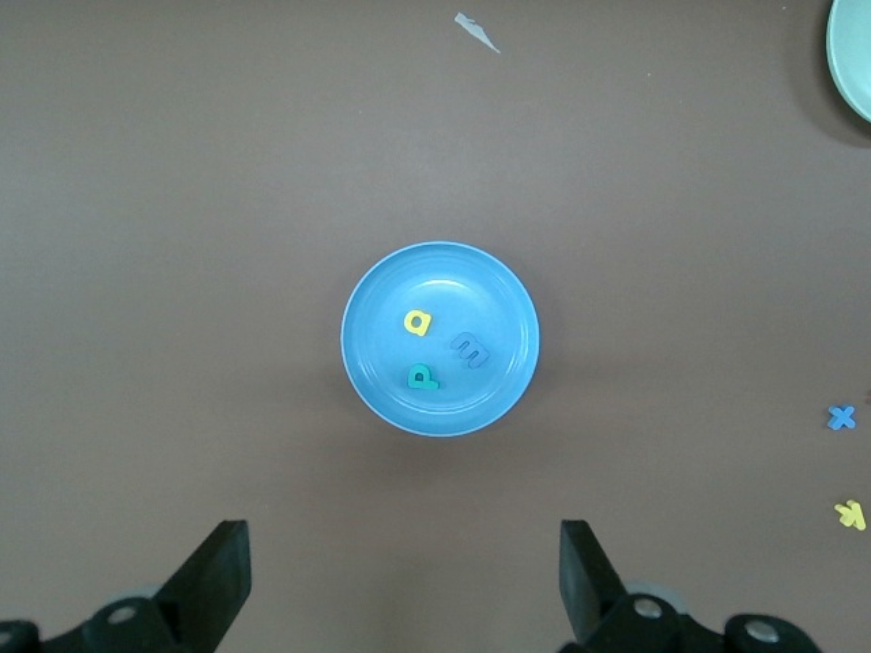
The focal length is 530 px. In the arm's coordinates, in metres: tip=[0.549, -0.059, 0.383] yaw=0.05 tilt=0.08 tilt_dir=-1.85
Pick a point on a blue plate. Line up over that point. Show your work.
Blue plate: at (440, 323)
Spot straight below the gripper: (440, 329)
Error right in the image: about 0.000 m
Error up in the image: about 0.007 m
Image right, in the arm's axes = (cos(yaw), sin(yaw)) = (cos(0.05), sin(0.05)) = (0.999, 0.050)
Image up, in the arm's axes = (-sin(yaw), cos(yaw)) = (-0.050, 0.999)
Move = error right * image right + error up * image up = 0.000 * (0.999, 0.050) + 0.007 * (-0.050, 0.999) = (0.000, 0.007) m
Target = tip + move = (0.549, -0.059) + (0.000, 0.007) = (0.549, -0.052) m
Distance to move = sqrt(0.000^2 + 0.007^2) = 0.007 m
Lined up before the move (within 0.02 m)? 0.007 < 0.02, so yes
